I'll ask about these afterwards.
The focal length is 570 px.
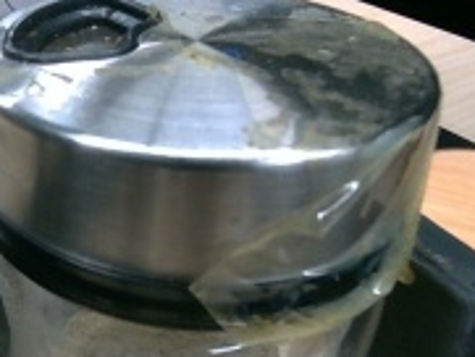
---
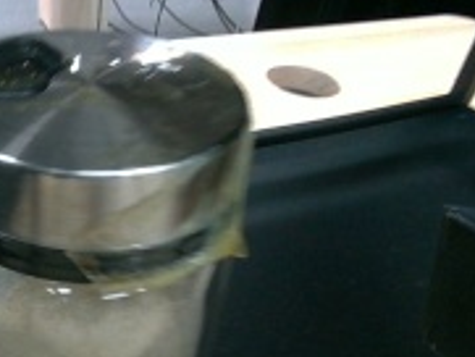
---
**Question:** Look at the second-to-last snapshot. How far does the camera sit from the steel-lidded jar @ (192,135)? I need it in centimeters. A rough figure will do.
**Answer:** 6 cm

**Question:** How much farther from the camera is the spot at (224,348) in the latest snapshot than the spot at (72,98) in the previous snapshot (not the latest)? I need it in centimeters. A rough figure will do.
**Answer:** 18 cm

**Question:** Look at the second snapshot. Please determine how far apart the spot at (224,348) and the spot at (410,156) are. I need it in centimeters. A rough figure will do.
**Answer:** 20 cm

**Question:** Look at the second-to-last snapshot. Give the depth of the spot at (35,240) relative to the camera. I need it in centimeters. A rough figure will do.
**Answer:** 6 cm

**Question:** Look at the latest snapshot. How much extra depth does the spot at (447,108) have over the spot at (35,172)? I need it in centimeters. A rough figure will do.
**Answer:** 37 cm

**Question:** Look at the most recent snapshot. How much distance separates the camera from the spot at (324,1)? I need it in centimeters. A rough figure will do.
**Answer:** 109 cm

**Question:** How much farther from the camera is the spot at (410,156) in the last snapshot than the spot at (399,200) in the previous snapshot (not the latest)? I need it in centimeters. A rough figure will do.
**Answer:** 32 cm

